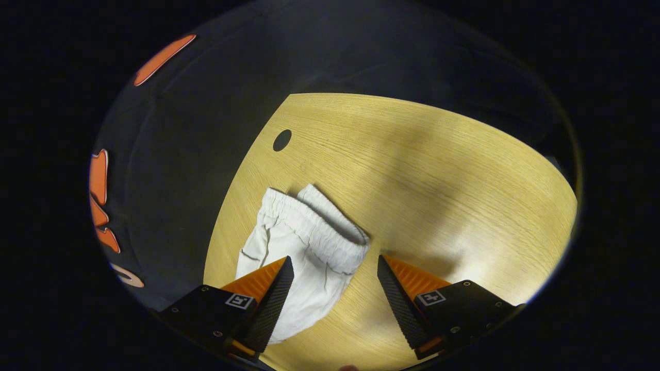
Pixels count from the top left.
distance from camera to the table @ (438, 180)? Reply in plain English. The table @ (438, 180) has a depth from the camera of 0.145 m.
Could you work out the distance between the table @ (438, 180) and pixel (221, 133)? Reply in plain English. Going straight from the table @ (438, 180) to pixel (221, 133) covers 0.454 m.
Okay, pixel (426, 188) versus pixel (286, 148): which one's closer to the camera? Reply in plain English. Between pixel (426, 188) and pixel (286, 148), the one more in the foreground is pixel (426, 188).
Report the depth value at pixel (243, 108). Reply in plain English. From the viewpoint of this photo, pixel (243, 108) is 0.333 m away.
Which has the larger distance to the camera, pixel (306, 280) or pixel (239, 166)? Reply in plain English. Between pixel (306, 280) and pixel (239, 166), the one lying at greater depth is pixel (239, 166).
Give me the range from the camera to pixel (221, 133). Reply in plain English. Pixel (221, 133) sits 0.328 m from the camera.
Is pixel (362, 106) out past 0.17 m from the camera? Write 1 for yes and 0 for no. 1
